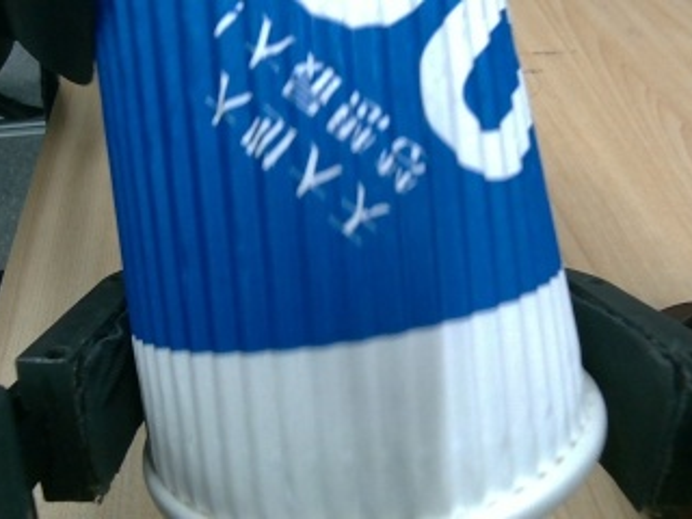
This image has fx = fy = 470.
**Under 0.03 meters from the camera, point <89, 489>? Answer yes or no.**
No.

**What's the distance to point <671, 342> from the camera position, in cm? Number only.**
6.5

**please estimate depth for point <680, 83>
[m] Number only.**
0.306

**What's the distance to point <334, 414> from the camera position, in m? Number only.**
0.055

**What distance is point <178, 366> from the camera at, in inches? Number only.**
2.4

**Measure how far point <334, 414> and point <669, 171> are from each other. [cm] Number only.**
27.0

